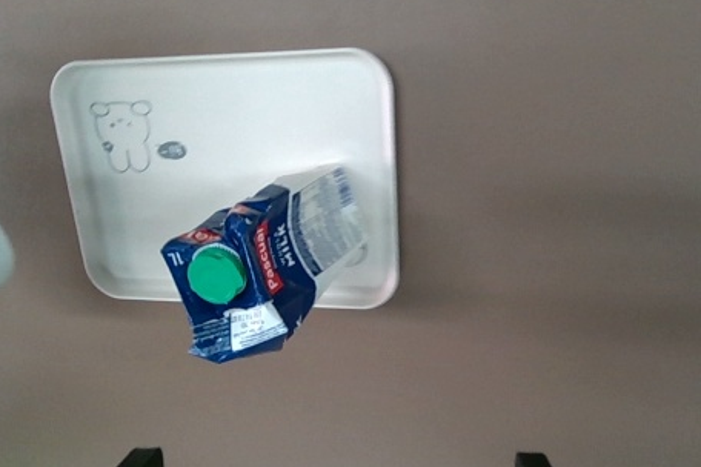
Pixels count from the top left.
Operator: As seen in the frame, should the tray near (212, 126) be carried up or down to reach the cap near (215, 272)? Return JSON.
Robot: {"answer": "down"}
Operator: Is the cap near (215, 272) too wide for gripper fingers that max out at 6 centimeters? Return JSON.
Robot: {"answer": false}
Operator: State which way the cap near (215, 272) must move sideways for it to be horizontally centred in the photo. Return JSON.
Robot: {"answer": "right"}
Operator: Look at the tray near (212, 126). Is the cap near (215, 272) closer to the camera than that, or farther? Return JSON.
Robot: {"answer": "closer"}
Operator: Does the tray near (212, 126) have to move left or right to be centred horizontally in the picture? Return JSON.
Robot: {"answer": "right"}
